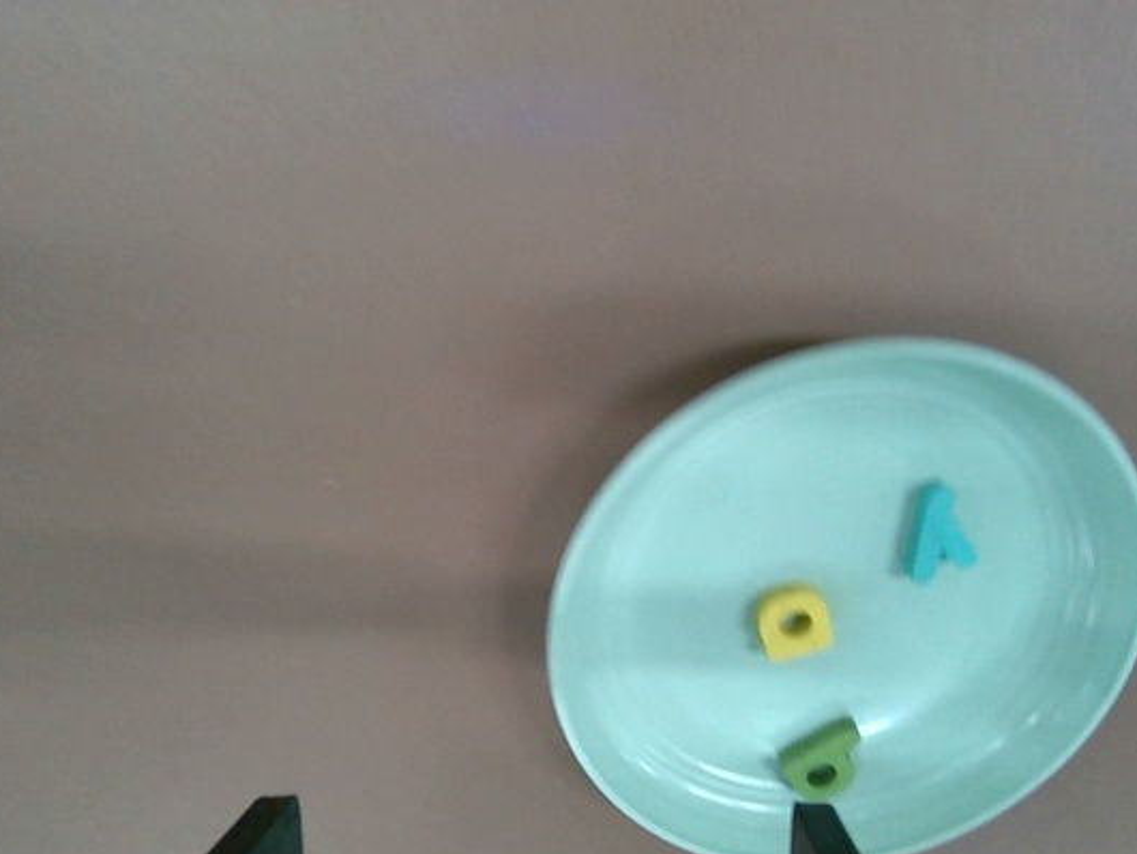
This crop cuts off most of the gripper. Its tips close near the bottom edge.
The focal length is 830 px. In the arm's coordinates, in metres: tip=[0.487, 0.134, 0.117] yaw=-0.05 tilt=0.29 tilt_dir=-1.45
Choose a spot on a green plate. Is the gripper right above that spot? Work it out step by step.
Green plate: at (1030, 730)
Where the gripper would land: (552, 589)
Offset right in the picture ≈ 0.172 m
Offset up in the picture ≈ -0.071 m
Picture right, in the arm's axes = (cos(yaw), sin(yaw)) = (cos(-0.05), sin(-0.05)) = (0.999, -0.050)
Picture up, in the arm's axes = (-sin(yaw), cos(yaw)) = (0.050, 0.999)
Move = offset right × picture right + offset up × picture up = 0.172 × (0.999, -0.050) + (-0.071) × (0.050, 0.999) = (0.168, -0.080) m
Goal = tip + move = (0.487, 0.134) + (0.168, -0.080) = (0.655, 0.054) m
Length of the move = √(0.168² + (-0.080)²) = 0.186 m
Lined up (within 0.02 m)? 0.186 ≥ 0.02, so no
